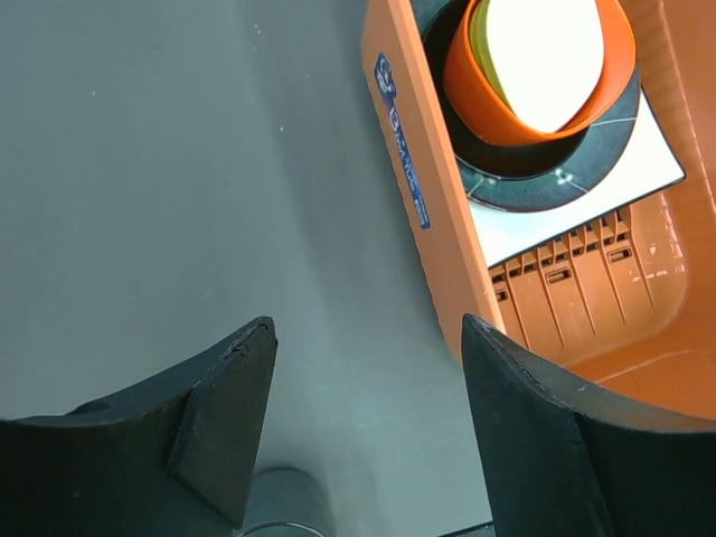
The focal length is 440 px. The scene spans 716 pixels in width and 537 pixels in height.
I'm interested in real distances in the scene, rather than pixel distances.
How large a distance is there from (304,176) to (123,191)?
14.5 cm

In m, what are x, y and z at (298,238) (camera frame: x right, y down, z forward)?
(-0.055, -0.026, 0.368)

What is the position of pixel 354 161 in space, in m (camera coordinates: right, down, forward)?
(-0.008, -0.092, 0.376)

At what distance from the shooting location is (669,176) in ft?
1.21

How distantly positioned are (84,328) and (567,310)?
1.318 feet

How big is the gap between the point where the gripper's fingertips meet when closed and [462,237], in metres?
0.09

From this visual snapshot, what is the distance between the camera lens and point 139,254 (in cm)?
34.8

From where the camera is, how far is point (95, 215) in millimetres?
343

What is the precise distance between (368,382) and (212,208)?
19.6 cm

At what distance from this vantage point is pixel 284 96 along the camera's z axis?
0.37 meters

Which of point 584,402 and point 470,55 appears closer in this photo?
point 584,402

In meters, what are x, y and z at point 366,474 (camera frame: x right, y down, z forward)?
(0.002, 0.178, 0.376)

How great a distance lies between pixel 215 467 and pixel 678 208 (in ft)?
1.46

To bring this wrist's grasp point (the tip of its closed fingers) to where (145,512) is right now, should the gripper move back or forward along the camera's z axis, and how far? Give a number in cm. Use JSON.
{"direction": "back", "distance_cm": 8.0}

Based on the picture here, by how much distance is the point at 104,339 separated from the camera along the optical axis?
343mm

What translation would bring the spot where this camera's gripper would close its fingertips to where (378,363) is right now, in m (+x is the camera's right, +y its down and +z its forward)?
(0.012, 0.062, 0.229)

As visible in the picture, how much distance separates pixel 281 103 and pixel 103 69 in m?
0.14

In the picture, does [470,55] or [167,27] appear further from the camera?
[167,27]

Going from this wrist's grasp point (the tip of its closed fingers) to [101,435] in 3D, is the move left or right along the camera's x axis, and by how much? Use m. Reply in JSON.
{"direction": "left", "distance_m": 0.034}

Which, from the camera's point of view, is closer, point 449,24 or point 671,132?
point 449,24

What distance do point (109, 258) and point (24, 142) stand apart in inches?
4.31

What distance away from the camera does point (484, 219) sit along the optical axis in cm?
34.4

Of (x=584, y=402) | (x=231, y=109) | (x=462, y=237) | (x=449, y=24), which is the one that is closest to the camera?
(x=584, y=402)

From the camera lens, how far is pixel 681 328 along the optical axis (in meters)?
0.38

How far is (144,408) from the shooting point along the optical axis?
7.2 cm

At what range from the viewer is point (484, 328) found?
12.6cm

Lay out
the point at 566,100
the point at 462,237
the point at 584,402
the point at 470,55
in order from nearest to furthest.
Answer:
the point at 584,402 < the point at 462,237 < the point at 470,55 < the point at 566,100
